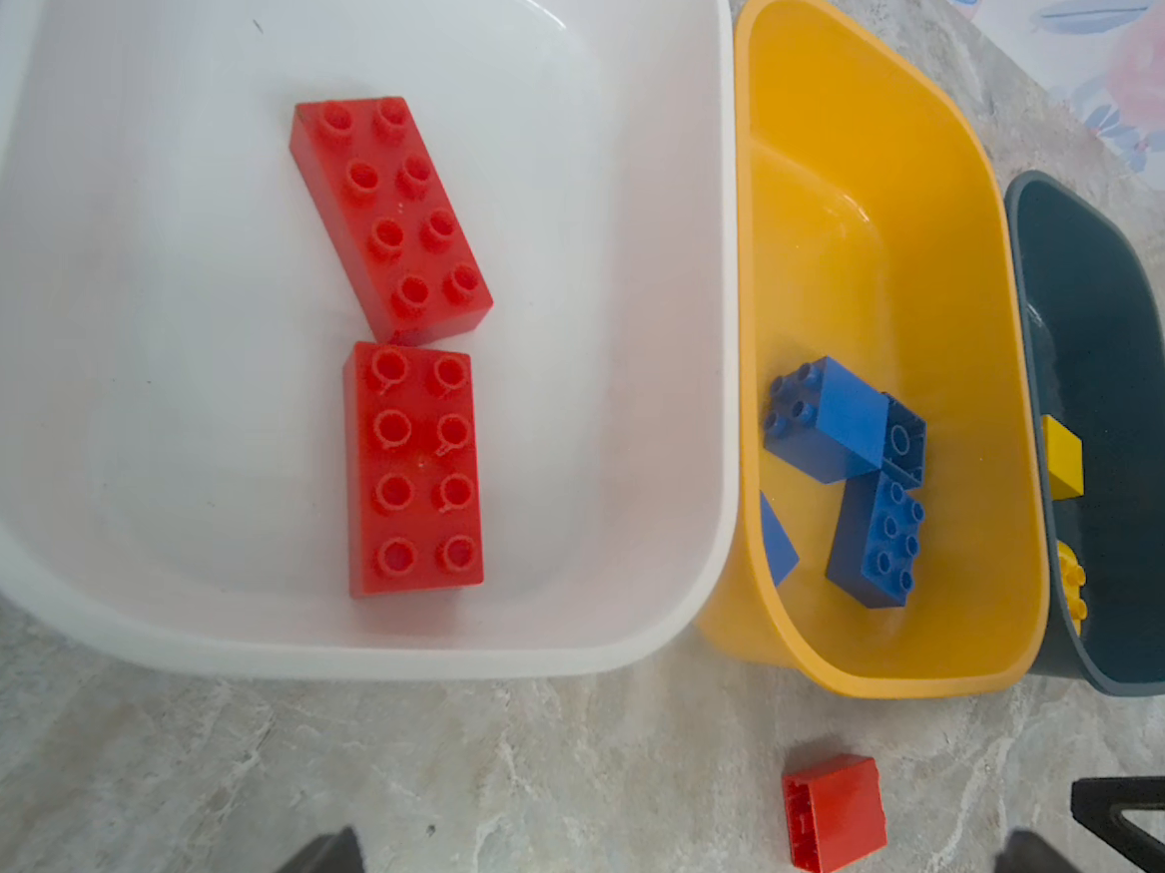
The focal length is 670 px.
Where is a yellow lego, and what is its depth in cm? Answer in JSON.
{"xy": [1067, 458], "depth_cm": 37.3}
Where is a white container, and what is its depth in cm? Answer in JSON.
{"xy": [136, 325], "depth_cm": 17.0}
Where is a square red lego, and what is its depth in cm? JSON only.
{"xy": [835, 807], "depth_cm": 25.5}
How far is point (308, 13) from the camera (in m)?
0.21
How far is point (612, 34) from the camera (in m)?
0.26
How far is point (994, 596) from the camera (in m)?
0.28
